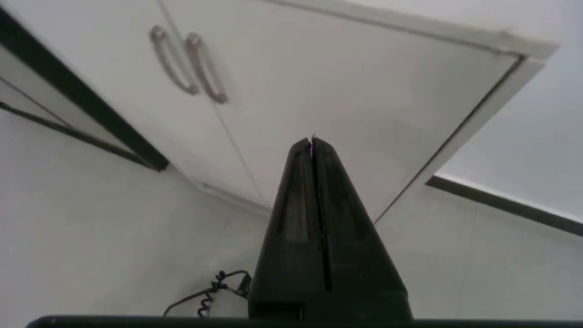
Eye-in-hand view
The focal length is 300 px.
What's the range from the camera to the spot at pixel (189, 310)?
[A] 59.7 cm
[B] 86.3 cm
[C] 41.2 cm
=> B
